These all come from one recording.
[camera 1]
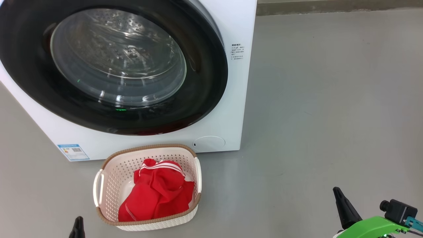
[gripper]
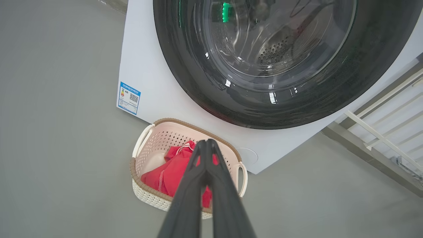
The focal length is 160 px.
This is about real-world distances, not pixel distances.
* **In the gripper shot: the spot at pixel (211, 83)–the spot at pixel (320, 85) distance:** 24 cm
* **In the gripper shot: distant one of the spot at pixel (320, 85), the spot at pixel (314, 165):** the spot at pixel (314, 165)
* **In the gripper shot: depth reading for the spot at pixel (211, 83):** 38 cm
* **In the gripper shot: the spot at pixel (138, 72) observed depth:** 42 cm
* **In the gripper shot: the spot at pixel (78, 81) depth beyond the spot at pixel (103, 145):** 9 cm
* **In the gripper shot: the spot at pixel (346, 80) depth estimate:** 32 cm
